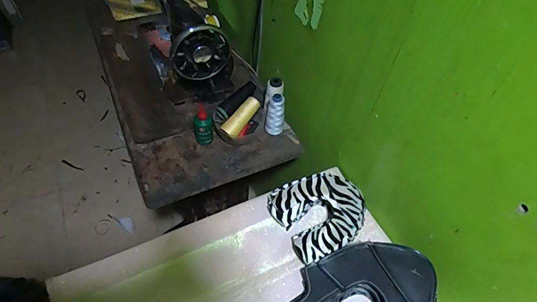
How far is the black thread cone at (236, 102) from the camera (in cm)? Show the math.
Opposite edges: (213, 120), (254, 82)
Actual size ≈ 13.3 cm
Size in the image = √((254 − 213)² + (120 − 82)²) = 56 px
Focal length ≈ 340 px
Distance from the camera = focal length × actual size ÷ size in the image = 340 × 13.3 ÷ 56 = 80.8 cm
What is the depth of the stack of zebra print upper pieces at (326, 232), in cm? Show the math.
Opposite edges: (285, 230), (360, 191)
Actual size ≈ 16.9 cm
Size in the image = √((360 − 285)² + (230 − 191)²) = 85 px
Distance from the camera = focal length × actual size ÷ size in the image = 340 × 16.9 ÷ 85 = 67.6 cm
